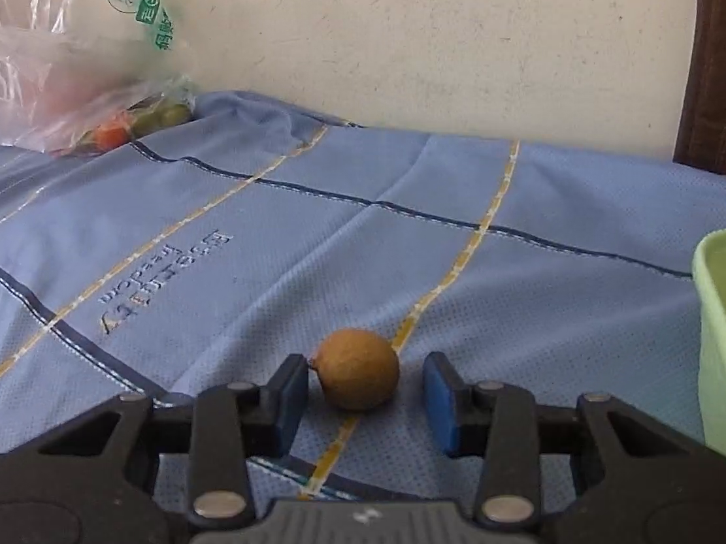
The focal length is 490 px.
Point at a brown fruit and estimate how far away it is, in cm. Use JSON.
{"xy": [354, 362], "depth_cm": 14.7}
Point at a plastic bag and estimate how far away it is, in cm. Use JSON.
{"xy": [71, 38], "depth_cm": 32.9}
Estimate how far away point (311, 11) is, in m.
0.338
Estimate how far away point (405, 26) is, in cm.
31.3
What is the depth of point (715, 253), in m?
0.138
